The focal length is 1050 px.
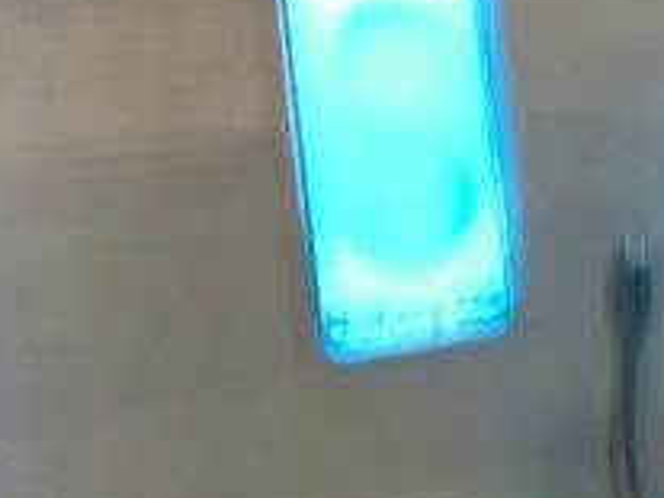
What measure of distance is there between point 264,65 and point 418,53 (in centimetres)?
5.3

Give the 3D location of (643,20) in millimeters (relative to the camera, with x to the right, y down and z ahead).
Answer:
(119, -87, 379)

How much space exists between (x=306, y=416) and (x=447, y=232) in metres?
0.078

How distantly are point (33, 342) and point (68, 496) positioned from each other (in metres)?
0.049

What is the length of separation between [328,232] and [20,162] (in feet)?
0.324

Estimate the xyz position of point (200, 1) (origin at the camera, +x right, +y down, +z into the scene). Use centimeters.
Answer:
(-4.2, -8.1, 34.3)

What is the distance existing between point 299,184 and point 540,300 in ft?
0.320

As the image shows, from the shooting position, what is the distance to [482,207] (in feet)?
1.207

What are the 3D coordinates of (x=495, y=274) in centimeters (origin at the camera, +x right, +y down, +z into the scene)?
(5.9, 0.9, 37.1)

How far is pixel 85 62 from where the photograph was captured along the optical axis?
13.23 inches

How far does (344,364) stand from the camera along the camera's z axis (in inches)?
14.16

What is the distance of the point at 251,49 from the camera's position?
0.347 m

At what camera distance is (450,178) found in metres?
0.365

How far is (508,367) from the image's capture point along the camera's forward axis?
0.374m

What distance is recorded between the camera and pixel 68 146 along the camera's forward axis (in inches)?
13.24

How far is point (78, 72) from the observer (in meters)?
0.336

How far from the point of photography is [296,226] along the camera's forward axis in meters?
0.354

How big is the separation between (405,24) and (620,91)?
0.290 ft
